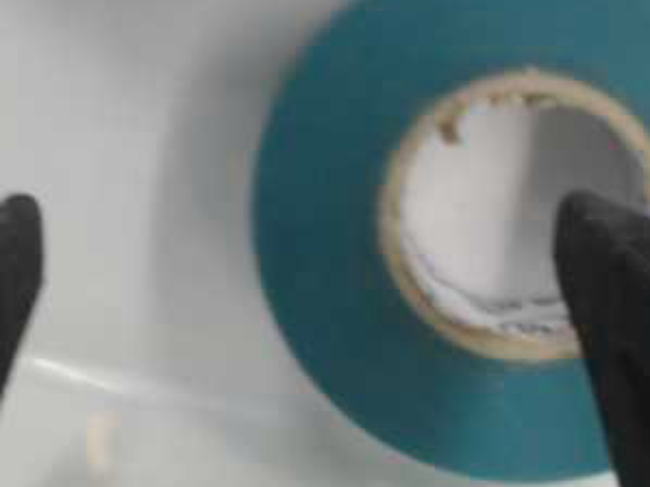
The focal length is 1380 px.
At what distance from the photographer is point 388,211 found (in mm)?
177

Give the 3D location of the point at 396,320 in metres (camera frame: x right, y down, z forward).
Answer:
(0.009, 0.010, 0.180)

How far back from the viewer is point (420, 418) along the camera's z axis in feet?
0.60

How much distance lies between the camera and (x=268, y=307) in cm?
20.0

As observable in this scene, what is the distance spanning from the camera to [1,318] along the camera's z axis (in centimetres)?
15.0

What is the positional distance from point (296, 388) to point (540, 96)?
0.06 metres

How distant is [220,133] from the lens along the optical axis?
197 mm

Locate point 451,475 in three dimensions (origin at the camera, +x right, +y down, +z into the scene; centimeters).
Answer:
(1.8, 3.3, 20.2)

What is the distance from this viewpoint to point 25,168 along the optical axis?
19.9 cm

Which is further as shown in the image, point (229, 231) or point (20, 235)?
point (229, 231)

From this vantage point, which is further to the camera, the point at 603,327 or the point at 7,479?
the point at 7,479

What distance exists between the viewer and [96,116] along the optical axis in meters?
0.20

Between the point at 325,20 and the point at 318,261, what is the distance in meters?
0.04

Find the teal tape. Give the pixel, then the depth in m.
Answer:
[327,209], 0.177 m

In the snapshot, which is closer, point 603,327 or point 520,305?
point 603,327

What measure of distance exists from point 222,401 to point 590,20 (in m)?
0.08

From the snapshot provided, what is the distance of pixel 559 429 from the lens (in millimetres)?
181

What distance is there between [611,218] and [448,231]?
48mm
